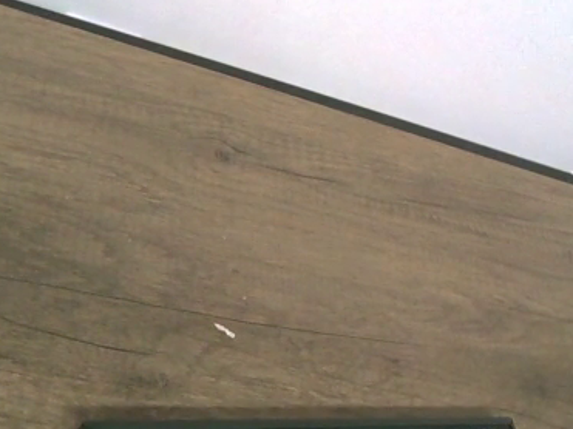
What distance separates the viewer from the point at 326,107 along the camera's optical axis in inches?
21.41

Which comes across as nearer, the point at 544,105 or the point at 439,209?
the point at 439,209

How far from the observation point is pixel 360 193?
49.9cm

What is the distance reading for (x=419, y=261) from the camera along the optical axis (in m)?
0.48

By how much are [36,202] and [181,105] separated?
149 mm

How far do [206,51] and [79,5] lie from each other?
11.1 centimetres

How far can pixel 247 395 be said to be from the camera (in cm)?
35.0

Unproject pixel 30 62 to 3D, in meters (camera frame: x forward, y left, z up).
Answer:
(0.427, 0.185, 0.110)

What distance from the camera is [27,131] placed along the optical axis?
391 mm

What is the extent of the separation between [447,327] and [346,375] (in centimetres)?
10.3

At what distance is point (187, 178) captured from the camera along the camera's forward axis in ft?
1.41

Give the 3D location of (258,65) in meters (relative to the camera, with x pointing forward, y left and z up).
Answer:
(0.548, 0.026, 0.132)

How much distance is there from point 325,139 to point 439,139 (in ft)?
0.52

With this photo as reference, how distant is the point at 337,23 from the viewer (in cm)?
52.3

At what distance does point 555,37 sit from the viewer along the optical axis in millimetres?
551

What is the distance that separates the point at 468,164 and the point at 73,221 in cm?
37.7

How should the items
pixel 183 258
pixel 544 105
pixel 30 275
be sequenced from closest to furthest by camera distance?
1. pixel 30 275
2. pixel 183 258
3. pixel 544 105

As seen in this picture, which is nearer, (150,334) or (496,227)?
(150,334)

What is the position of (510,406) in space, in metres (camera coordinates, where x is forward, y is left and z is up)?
(0.435, -0.158, -0.136)

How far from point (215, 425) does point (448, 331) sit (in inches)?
8.28

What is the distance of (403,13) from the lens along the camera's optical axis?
1.706 ft

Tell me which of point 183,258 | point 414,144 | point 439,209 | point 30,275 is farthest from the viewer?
point 414,144

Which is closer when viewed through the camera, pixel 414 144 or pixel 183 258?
pixel 183 258
